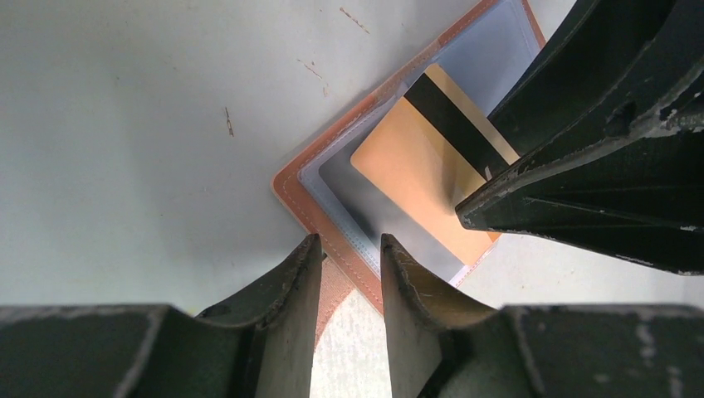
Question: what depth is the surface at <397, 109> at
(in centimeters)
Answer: Roughly 14.6 centimeters from the viewpoint.

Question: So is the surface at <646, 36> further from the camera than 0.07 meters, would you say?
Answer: yes

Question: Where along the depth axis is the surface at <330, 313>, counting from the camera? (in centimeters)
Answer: Roughly 16.0 centimeters from the viewpoint.

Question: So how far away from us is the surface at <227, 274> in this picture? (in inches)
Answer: 5.5 inches from the camera.

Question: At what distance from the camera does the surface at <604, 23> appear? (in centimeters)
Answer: The camera is 11.3 centimeters from the surface at <604, 23>.

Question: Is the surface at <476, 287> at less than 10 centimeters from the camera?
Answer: no

